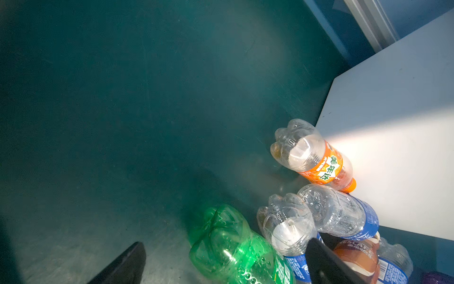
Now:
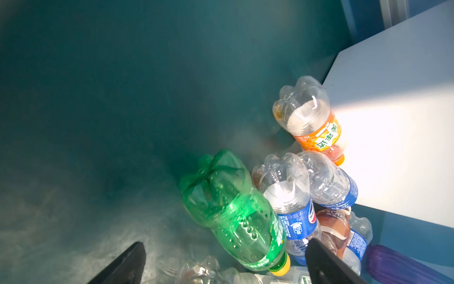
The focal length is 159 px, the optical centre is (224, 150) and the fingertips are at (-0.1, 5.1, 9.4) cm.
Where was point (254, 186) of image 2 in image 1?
[257, 231]
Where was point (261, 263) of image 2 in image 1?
out of view
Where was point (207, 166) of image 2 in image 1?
[210, 222]
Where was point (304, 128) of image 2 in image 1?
[304, 165]
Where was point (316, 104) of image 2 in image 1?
[308, 144]
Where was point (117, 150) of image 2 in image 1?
[135, 217]
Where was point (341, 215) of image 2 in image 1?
[365, 245]
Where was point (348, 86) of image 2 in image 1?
[345, 115]
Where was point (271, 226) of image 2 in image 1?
[275, 274]
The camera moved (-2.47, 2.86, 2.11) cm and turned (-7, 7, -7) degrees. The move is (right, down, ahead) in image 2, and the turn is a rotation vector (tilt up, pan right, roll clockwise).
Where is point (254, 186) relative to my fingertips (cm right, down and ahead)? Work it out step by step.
In image 1: (257, 231)
Lens distortion: small
With the camera's turn undone = (257, 231) rotated by (7, -7, 7) degrees = (228, 209)
Parallax in x = 228 - 254 = -26 px
Pixels from centre = 228 - 224 = 4 px
Depth = (focal length * move right - pixels from centre * move ahead) / parallax = (159 * (-2.47) - 4 * 2.11) / (-26) = (-392.73 - 8.44) / (-26) = -401.17 / (-26) = 15.4 cm
Right of the camera ≈ 2.9 cm
Down from the camera ≈ 3.3 cm
From the fingertips = (right, down, depth) - fingertips = (2.9, 3.3, 15.4) - (-0.1, 5.1, 9.4) = (3.0, -1.8, 6.0) cm
Between the fingers? no
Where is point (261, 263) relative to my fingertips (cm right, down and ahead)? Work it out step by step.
In image 1: out of view, so can't triangulate
Depth ≈ 13.8 cm
Right of the camera ≈ 3.2 cm
Down from the camera ≈ 9.2 cm
From the fingertips = (right, down, depth) - fingertips = (3.2, 9.2, 13.8) - (-0.1, 5.1, 9.4) = (3.3, 4.1, 4.4) cm
Between the fingers? no
